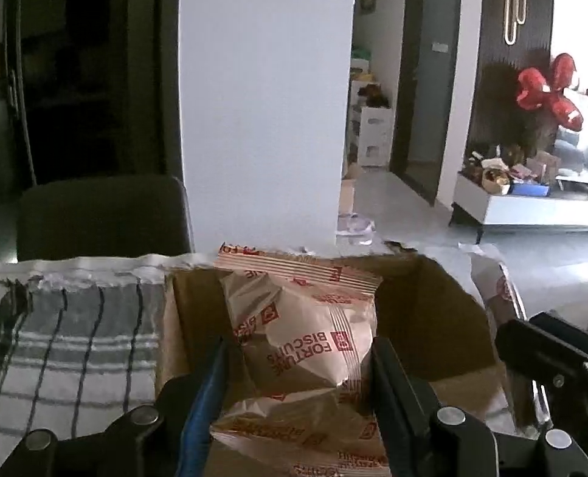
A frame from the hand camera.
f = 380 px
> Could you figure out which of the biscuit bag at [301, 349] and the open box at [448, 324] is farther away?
The open box
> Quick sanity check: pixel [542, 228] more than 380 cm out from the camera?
No
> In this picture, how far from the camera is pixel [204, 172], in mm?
1317 mm
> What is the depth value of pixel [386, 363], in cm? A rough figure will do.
10 cm
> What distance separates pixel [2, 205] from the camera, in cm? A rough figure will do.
132 cm
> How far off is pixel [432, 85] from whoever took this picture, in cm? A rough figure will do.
273 cm
